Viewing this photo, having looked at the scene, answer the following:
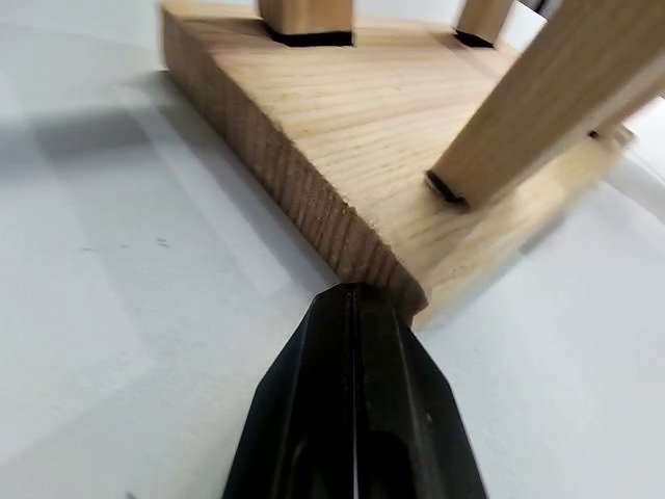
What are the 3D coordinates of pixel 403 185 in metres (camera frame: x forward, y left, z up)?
(0.099, -0.019, 0.027)

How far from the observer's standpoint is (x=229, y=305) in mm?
90

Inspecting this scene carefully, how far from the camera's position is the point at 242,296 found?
93 mm

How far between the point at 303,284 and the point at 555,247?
133 mm

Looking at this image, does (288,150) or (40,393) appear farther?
(288,150)

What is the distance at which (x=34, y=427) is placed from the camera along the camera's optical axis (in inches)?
2.55

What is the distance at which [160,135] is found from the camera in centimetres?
11.9

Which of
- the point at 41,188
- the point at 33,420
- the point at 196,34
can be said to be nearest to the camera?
the point at 33,420

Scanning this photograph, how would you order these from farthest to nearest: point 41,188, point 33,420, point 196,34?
point 196,34 → point 41,188 → point 33,420

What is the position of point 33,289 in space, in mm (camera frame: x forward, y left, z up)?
(77, 76, -5)

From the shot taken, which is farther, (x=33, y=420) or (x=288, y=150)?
(x=288, y=150)

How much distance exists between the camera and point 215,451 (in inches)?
2.85

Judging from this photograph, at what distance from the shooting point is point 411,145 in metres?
0.11

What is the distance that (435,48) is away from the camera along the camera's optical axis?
188mm

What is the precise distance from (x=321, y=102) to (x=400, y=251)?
0.07 meters

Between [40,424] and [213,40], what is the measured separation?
133 millimetres

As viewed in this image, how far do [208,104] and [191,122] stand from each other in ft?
0.03

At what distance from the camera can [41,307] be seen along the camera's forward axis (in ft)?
0.25

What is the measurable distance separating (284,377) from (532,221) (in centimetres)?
10.6

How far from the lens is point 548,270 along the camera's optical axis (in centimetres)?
14.7

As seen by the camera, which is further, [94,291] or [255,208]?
[255,208]

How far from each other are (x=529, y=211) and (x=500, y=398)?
69 millimetres

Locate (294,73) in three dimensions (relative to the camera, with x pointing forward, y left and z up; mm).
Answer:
(120, 19, 75)
